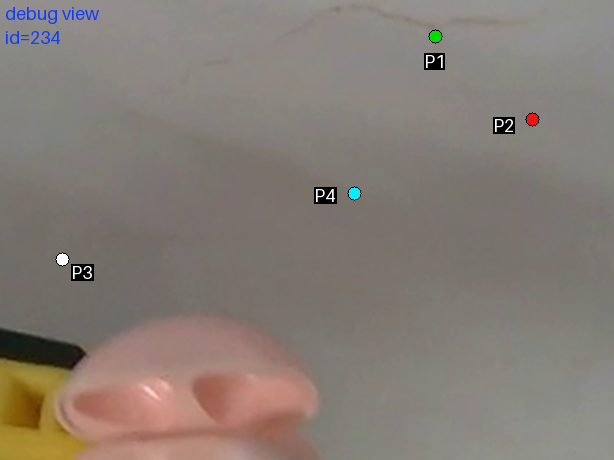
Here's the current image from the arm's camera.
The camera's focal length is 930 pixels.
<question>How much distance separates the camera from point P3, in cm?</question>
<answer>34.3</answer>
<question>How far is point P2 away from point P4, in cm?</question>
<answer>6.2</answer>
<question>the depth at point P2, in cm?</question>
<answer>30.9</answer>
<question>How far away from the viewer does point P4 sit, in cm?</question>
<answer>31.8</answer>
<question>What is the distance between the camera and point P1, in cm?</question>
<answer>33.1</answer>
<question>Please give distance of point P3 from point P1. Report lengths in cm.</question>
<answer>15.8</answer>
